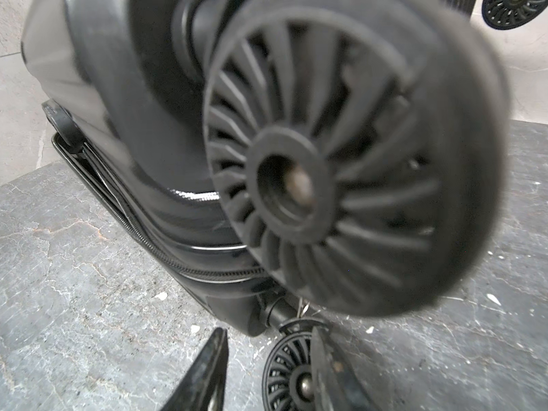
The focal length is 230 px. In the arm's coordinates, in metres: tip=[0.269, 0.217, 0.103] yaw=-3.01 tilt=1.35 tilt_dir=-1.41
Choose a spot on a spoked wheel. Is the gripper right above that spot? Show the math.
Spoked wheel: pixel (506, 14)
Going straight down, the gripper lands at: (287, 388)
Gap right in the image ≈ 0.260 m
Gap up in the image ≈ 0.280 m
Image right, in the arm's axes = (cos(yaw), sin(yaw)) = (cos(-3.01), sin(-3.01)) = (-0.991, -0.131)
Image up, in the arm's axes = (-sin(yaw), cos(yaw)) = (0.131, -0.991)
Move = gap right · image right + gap up · image up = 0.260 · (-0.991, -0.131) + 0.280 · (0.131, -0.991) = (-0.221, -0.312) m
Goal = tip + move = (0.269, 0.217) + (-0.221, -0.312) = (0.048, -0.095) m
Distance to move = √((-0.221)² + (-0.312)²) = 0.382 m
Lined up (within 0.02 m)? 0.382 ≥ 0.02, so no
